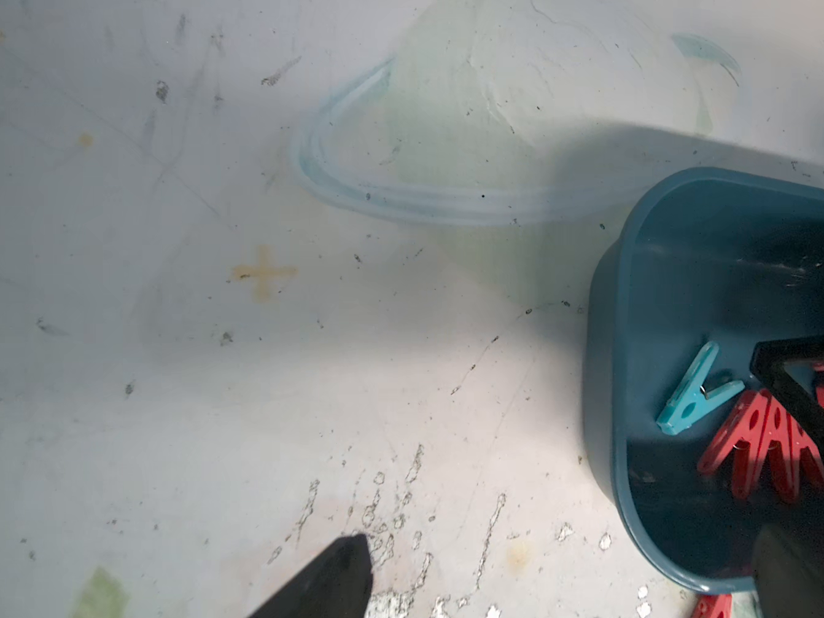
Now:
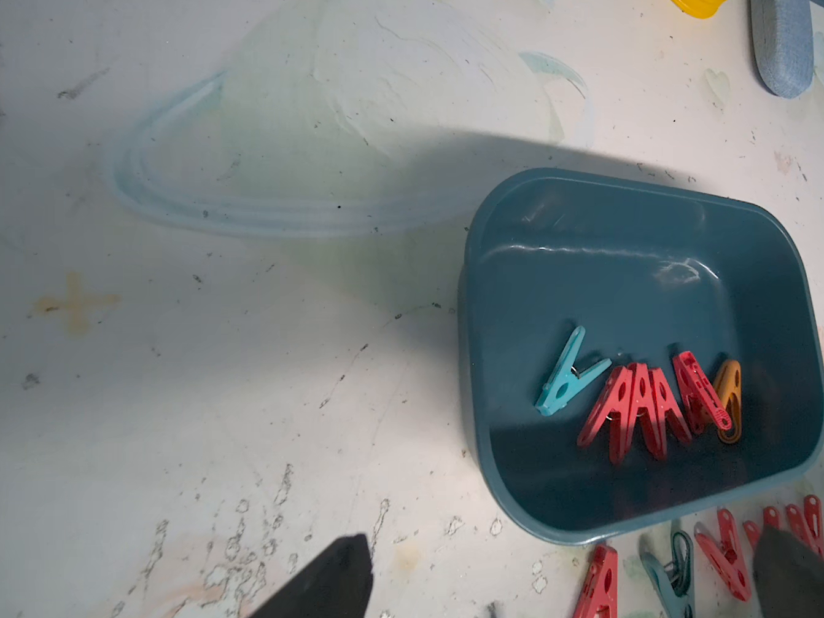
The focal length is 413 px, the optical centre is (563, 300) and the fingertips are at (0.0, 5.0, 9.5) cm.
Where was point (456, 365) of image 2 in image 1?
[580, 368]
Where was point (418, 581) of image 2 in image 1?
[526, 581]
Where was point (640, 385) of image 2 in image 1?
[775, 415]
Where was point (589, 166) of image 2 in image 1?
[739, 163]
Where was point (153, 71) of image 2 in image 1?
[335, 58]
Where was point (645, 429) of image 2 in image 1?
[775, 465]
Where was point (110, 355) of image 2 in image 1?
[285, 323]
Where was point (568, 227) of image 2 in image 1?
[714, 232]
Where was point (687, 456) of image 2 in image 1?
[821, 504]
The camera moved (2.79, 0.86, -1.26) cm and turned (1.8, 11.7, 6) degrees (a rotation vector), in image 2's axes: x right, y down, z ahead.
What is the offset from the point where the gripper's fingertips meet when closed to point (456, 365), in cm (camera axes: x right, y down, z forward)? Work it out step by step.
Same point in image 1: (580, 368)
Lens distortion: small
Without the rotation = (580, 368) rotated by (-1.8, -11.7, -6) degrees = (503, 385)
Disparity in x = 503 - 456 = 47 px
Pixels from centre = 503 - 563 = -60 px
Depth = (focal length * move right - pixels from centre * move ahead) / disparity = (413 * 2.79 - (-60) * (-1.26)) / 47 = (1152.27 - 75.6) / 47 = 1076.67 / 47 = 22.9 cm
Right of the camera: about -5.9 cm
Down from the camera: about 3.3 cm
Offset = (right, down, depth) - fingertips = (-5.9, 3.3, 22.9) - (0.0, 5.0, 9.5) = (-5.9, -1.7, 13.4) cm
Would the fingertips close on that exact spot? no
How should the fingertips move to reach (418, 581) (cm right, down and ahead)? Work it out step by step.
Same point in image 1: (526, 581)
Lens distortion: small
Without the rotation = (526, 581) rotated by (-1.8, -11.7, -6) degrees = (469, 617)
Disparity in x = 469 - 418 = 51 px
Pixels from centre = 469 - 563 = -94 px
Depth = (focal length * move right - pixels from centre * move ahead) / disparity = (413 * 2.79 - (-94) * (-1.26)) / 51 = (1152.27 - 118.44) / 51 = 1033.83 / 51 = 20.3 cm
Right of the camera: about -7.1 cm
Down from the camera: about 12.9 cm
Offset = (right, down, depth) - fingertips = (-7.1, 12.9, 20.3) - (0.0, 5.0, 9.5) = (-7.1, 7.9, 10.8) cm
Would the fingertips close on that exact spot? no
